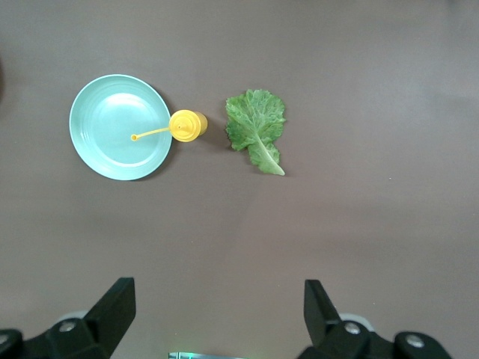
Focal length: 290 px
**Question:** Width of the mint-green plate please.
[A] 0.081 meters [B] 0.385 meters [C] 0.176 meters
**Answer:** C

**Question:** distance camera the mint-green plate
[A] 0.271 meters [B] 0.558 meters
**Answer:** B

